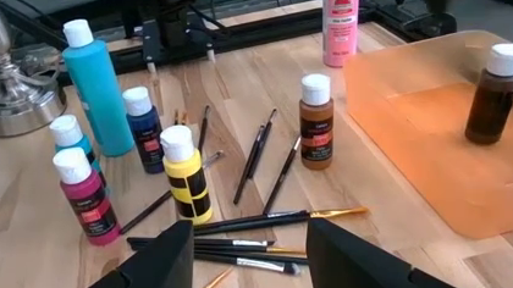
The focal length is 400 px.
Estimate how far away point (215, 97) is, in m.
0.590
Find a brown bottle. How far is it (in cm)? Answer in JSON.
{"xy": [315, 104], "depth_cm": 38.2}
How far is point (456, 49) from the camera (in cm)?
49.3
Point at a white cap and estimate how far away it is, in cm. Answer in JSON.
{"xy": [508, 54], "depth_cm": 35.8}
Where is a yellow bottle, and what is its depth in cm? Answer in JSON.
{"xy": [182, 162], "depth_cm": 34.4}
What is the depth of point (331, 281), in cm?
8.8
